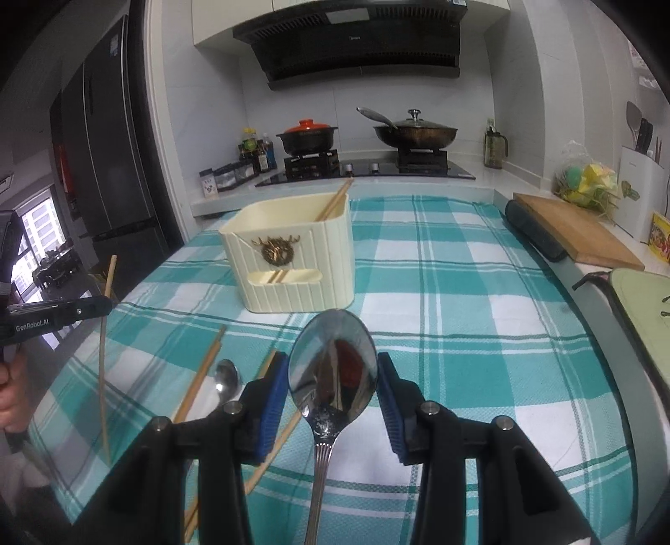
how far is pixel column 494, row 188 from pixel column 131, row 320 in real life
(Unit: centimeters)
Around 92.0 cm
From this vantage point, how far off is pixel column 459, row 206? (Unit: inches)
Around 23.7 in
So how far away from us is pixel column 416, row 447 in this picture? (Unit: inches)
Around 2.5 in
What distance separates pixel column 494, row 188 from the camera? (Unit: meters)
Around 0.574 m
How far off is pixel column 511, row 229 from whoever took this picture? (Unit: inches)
Around 19.0 in
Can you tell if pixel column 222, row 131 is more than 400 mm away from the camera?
Yes
